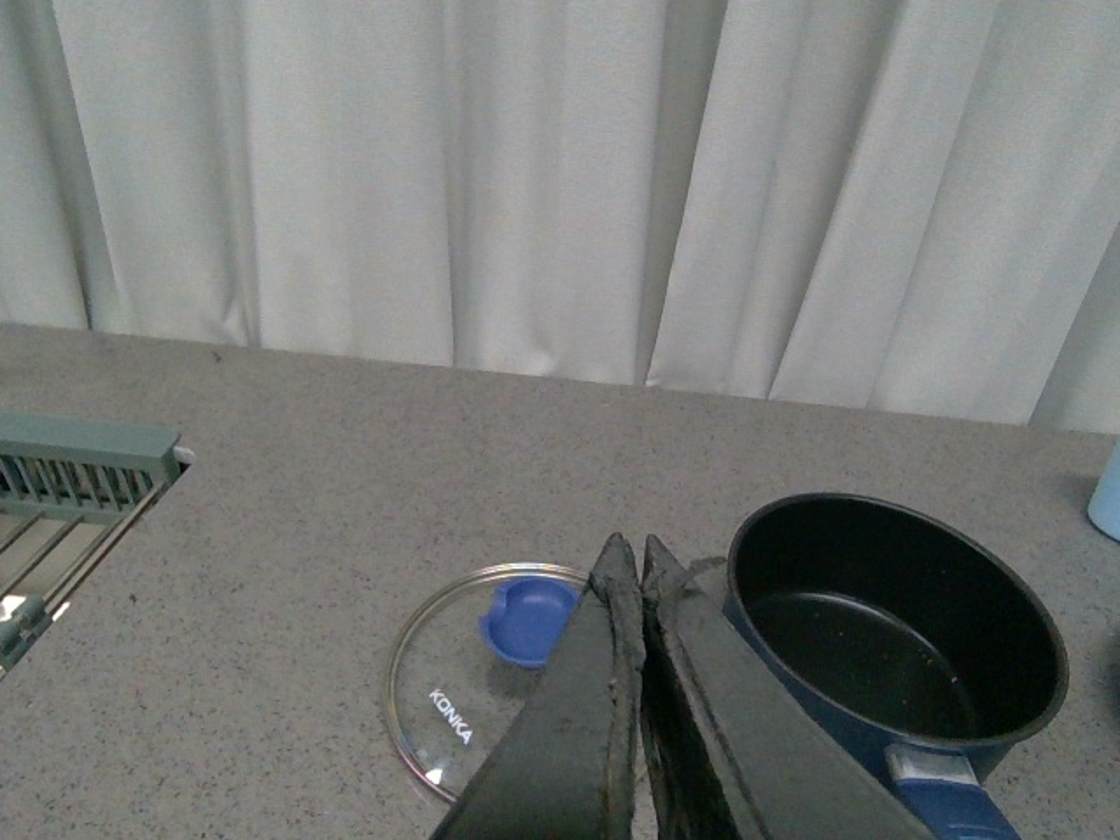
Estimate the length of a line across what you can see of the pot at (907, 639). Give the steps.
True size ≈ 16.8 cm
Edges: (767, 506), (1015, 742)
Size in pixels = √((1015 - 767)² + (742 - 506)²) = 342 px
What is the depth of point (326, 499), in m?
0.535
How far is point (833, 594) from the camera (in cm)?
47.5
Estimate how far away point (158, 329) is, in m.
0.726
